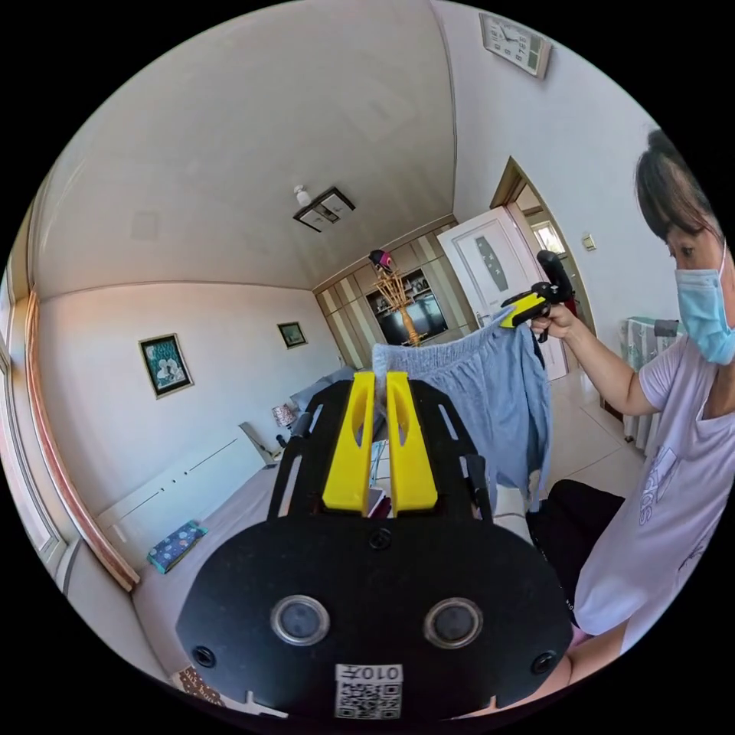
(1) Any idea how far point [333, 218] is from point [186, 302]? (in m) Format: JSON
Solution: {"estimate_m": 2.32}
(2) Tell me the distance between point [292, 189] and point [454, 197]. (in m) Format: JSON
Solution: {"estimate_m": 3.03}
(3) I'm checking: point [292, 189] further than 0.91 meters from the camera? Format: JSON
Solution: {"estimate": true}
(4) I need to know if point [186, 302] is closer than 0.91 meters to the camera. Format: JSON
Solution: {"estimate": false}
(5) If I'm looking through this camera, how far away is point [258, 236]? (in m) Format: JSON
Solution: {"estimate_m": 2.25}
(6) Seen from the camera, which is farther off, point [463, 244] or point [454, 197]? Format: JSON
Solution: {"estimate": "point [454, 197]"}
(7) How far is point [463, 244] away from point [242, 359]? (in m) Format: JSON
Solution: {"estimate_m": 3.42}
